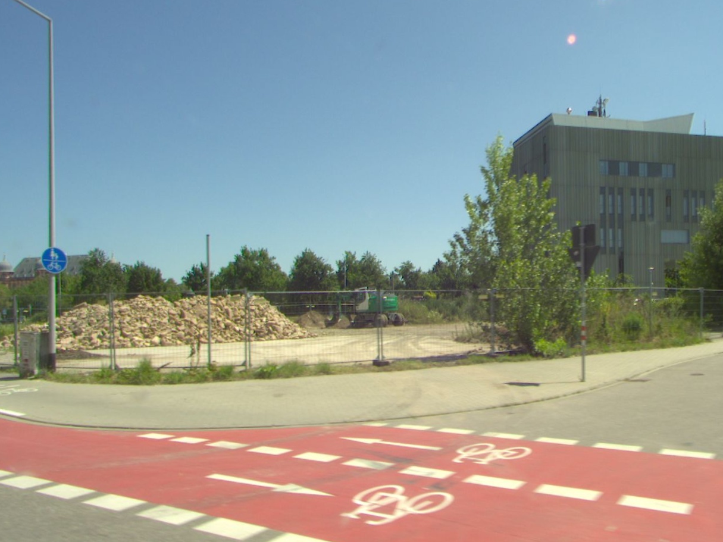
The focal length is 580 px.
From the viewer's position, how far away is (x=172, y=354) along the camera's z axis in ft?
73.8

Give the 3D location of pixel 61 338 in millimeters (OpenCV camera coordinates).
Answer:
(-13452, 2985, 28185)

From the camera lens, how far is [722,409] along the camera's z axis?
26.7 ft

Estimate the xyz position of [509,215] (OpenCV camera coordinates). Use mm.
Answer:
(4359, -1576, 16887)

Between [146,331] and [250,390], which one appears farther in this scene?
[146,331]

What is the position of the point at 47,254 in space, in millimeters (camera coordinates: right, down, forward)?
(-7320, -329, 14852)

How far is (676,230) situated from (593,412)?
7704 centimetres

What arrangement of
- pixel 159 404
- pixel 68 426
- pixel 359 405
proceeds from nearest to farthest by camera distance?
pixel 68 426
pixel 359 405
pixel 159 404

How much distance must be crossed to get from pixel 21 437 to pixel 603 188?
75658 millimetres

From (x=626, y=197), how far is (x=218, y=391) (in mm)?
73480

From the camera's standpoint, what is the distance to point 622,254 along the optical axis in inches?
2894

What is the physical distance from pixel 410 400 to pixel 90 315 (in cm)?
2297

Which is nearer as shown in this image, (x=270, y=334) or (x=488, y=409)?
(x=488, y=409)

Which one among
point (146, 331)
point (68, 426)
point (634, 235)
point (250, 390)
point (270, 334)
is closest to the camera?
point (68, 426)

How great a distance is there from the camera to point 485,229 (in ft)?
61.3

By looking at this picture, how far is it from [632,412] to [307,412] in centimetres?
515

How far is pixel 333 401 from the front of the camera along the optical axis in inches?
413

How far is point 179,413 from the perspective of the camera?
9891 mm

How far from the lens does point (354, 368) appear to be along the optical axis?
15.0 meters

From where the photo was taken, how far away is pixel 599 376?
43.2ft

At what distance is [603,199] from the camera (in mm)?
74010

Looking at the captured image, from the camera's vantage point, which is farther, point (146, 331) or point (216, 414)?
point (146, 331)

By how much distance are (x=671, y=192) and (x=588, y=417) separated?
7810cm
